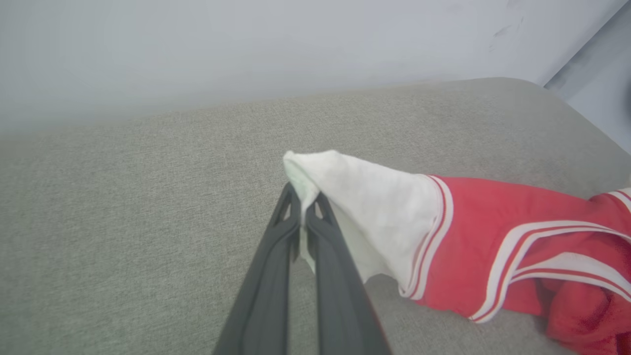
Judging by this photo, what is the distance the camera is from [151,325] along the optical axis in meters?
0.156

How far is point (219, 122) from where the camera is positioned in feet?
0.954

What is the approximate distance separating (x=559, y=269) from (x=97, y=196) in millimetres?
406

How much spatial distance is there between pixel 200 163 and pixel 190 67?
0.255 metres

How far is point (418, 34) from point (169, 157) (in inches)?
20.69

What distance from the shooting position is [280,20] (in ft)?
1.302

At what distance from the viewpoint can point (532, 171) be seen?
0.994 feet

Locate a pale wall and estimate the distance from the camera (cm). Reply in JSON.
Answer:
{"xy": [246, 50], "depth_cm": 41.6}

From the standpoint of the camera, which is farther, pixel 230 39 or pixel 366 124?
pixel 230 39

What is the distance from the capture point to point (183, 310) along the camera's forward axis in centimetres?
16.4

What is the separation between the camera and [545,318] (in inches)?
7.67

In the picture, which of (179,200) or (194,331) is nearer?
(194,331)

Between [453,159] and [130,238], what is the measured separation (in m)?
0.341

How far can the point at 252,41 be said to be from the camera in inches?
16.04

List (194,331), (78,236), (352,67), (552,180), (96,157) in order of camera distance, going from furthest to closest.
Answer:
(352,67), (552,180), (96,157), (78,236), (194,331)

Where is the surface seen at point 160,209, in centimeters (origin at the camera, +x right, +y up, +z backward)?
(-13.3, -3.5, -20.7)

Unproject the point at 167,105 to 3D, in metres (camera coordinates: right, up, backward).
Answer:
(-0.274, 0.120, -0.447)

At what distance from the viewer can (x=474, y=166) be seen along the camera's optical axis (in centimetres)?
29.2
